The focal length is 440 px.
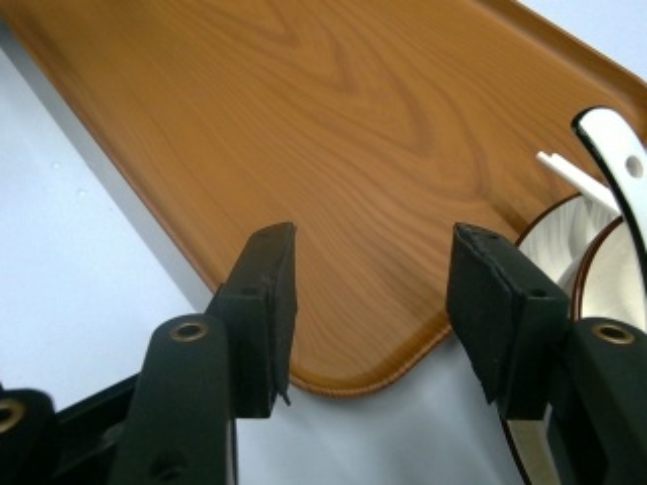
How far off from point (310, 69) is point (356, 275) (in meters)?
0.132

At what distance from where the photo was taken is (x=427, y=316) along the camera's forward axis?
0.177 m

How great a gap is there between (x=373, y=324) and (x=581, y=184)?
10.3 centimetres

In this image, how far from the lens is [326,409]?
16.0 centimetres

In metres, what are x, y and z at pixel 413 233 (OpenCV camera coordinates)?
(0.041, -0.004, 0.198)

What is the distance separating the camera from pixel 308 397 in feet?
0.531

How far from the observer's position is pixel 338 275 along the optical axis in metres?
0.185

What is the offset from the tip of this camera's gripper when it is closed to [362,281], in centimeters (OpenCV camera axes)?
(0.5, 1.0, 7.2)

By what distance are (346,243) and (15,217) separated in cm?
14.6

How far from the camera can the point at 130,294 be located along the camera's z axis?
0.587ft

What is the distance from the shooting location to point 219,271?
0.183 meters

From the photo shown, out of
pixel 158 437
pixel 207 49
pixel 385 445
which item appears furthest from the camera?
pixel 207 49

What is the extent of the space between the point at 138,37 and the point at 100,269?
15.1 cm

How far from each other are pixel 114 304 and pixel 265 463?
0.281 feet

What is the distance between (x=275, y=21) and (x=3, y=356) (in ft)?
0.746

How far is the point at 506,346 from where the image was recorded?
0.075 m

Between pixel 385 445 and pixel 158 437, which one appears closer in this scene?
pixel 158 437

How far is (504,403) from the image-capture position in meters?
0.078

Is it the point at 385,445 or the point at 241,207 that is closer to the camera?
the point at 385,445

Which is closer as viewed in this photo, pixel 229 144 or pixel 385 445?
pixel 385 445

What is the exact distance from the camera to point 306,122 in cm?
22.9

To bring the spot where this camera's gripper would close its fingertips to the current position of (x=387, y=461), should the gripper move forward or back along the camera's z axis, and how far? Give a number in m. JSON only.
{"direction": "forward", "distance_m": 0.040}

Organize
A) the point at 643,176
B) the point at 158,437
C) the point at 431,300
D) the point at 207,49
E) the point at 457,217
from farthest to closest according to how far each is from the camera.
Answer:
the point at 207,49, the point at 457,217, the point at 431,300, the point at 643,176, the point at 158,437

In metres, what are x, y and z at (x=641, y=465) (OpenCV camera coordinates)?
(0.035, 0.025, 0.047)

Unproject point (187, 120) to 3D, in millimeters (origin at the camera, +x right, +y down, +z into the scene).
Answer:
(-69, -62, 225)

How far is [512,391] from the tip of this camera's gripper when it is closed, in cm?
4.6

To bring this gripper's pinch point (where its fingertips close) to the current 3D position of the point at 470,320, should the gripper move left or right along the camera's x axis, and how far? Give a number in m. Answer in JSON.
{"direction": "right", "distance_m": 0.019}
